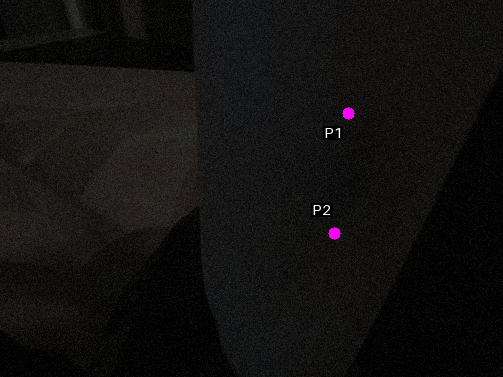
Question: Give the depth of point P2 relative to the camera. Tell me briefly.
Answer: Estimated at 5.1 centimetres.

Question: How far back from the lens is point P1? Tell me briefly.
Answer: It's about 4.1 centimetres away.

